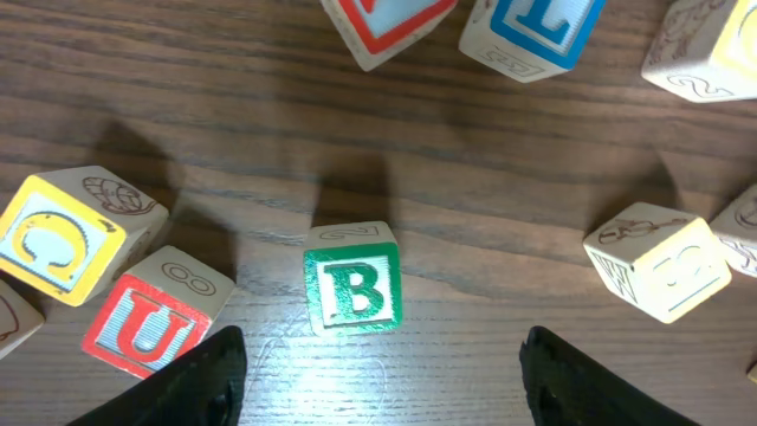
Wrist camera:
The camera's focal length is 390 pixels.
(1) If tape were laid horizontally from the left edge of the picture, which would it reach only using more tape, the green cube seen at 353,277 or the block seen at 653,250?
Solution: The block.
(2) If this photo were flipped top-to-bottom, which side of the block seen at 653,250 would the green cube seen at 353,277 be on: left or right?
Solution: Left.
